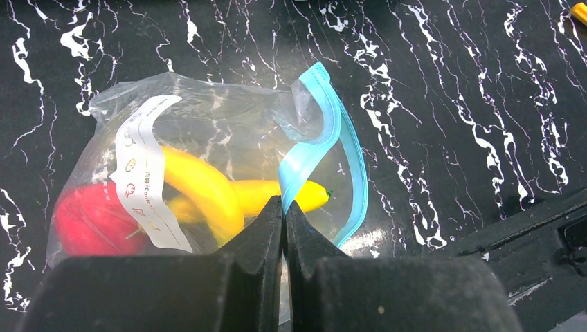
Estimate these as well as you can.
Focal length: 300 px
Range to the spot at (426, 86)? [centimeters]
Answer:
41.0 cm
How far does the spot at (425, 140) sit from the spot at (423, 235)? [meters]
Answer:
0.123 m
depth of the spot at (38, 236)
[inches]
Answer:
11.3 in
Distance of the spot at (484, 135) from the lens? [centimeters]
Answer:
41.5 cm
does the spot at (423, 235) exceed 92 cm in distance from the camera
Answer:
no
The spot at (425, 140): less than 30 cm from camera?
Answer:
no
